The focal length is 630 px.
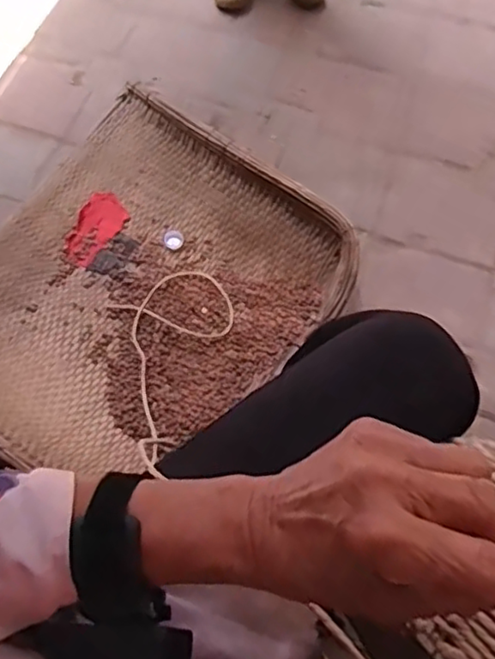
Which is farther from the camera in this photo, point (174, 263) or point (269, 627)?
point (174, 263)

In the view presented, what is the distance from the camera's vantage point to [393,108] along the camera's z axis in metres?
1.267

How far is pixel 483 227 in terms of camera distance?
3.835ft

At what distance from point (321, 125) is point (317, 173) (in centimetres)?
12.6

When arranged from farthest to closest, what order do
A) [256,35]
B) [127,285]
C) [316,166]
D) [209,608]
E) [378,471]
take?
[256,35] > [316,166] > [127,285] > [209,608] > [378,471]

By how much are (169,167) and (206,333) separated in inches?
12.53

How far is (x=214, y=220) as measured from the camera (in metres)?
1.058

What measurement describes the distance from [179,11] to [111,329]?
81.6 centimetres

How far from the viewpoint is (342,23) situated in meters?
1.362

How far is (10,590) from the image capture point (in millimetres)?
324

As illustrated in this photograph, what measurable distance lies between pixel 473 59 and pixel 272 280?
74.6 centimetres

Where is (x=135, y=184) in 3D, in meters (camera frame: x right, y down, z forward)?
(-0.204, -0.264, 1.103)

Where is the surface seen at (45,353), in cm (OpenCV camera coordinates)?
(-31.9, 3.8, 96.9)

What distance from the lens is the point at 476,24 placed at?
4.619 feet

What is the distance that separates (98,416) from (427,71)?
98.3cm

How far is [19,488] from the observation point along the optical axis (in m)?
0.337

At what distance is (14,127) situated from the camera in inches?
45.28

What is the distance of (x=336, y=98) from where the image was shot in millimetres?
1264

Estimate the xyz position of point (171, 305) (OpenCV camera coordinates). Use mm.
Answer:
(-125, -40, 1013)

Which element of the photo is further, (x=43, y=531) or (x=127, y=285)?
(x=127, y=285)

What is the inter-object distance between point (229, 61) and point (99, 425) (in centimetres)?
82.9

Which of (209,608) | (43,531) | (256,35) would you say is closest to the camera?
(43,531)

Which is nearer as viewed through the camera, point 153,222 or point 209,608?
point 209,608
